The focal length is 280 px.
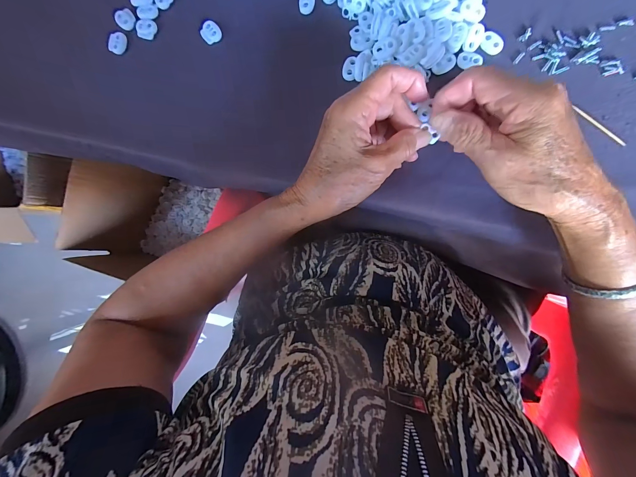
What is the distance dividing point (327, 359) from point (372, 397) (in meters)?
0.04

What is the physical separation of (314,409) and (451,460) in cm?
7.9

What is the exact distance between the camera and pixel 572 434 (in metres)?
0.27

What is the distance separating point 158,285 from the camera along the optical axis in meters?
0.25

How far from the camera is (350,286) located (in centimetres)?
26.4

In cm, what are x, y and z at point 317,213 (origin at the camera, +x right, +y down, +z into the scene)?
(0.0, -2.0, 22.3)

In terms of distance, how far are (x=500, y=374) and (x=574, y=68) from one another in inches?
11.33

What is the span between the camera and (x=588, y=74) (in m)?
0.26

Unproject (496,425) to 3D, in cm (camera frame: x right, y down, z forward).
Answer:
(11.1, 11.7, 17.7)

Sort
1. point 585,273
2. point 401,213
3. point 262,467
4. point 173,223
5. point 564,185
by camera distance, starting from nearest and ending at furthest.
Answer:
point 262,467 → point 564,185 → point 585,273 → point 401,213 → point 173,223

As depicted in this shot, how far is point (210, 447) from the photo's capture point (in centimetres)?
15.3

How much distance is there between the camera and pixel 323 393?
16.9 centimetres

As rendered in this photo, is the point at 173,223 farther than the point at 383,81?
Yes

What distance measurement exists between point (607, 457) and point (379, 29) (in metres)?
0.42

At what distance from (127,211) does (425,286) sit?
2.522ft

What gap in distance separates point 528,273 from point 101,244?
2.724ft

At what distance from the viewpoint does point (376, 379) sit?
0.617ft

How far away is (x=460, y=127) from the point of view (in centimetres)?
20.2

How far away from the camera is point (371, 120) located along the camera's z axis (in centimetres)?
21.6

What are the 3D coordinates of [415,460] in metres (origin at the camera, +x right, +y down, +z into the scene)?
(0.052, 0.118, 0.150)

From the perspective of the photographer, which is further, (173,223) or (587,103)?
(173,223)

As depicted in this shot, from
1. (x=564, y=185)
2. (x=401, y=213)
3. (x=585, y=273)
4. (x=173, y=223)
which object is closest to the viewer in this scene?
(x=564, y=185)

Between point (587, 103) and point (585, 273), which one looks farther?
point (587, 103)
